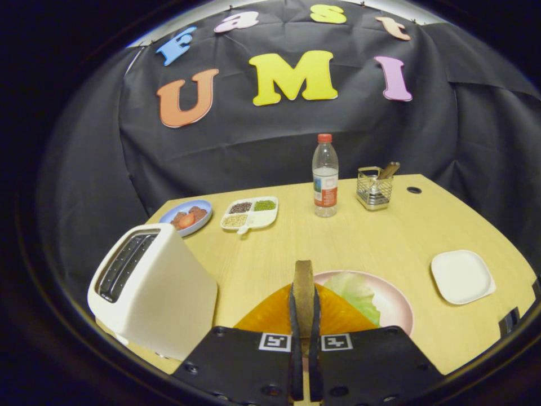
**From this vantage point, how far off is the wooden table located at column 362, row 237?**
0.351 m

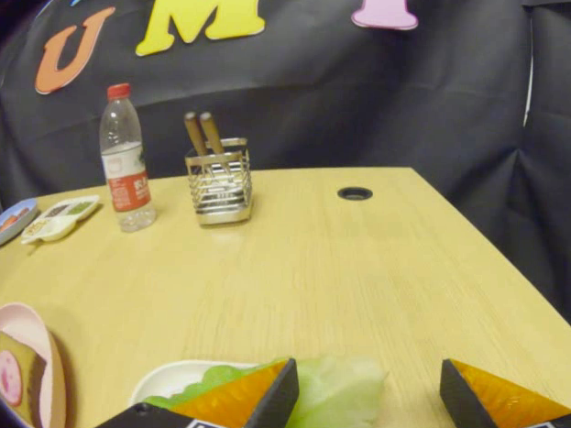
**From this vantage point, how far off is the point at column 251, row 93?**
0.663 m

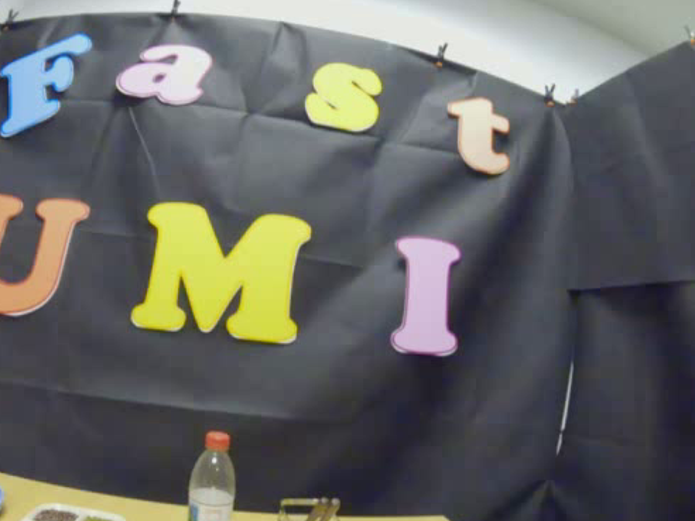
**From this vantage point, how far off is the point at column 297, row 249?**
0.987 m

